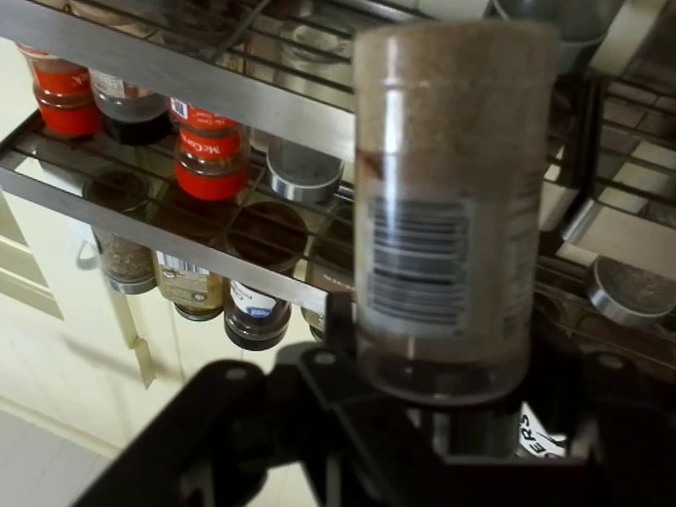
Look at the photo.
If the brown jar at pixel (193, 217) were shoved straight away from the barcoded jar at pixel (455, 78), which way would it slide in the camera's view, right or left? left
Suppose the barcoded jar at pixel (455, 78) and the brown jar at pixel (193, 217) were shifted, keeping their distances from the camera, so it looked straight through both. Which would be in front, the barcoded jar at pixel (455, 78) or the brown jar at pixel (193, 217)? the barcoded jar
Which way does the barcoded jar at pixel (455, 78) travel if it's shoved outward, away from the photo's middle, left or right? right
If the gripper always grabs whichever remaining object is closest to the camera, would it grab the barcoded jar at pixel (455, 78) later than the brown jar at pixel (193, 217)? no
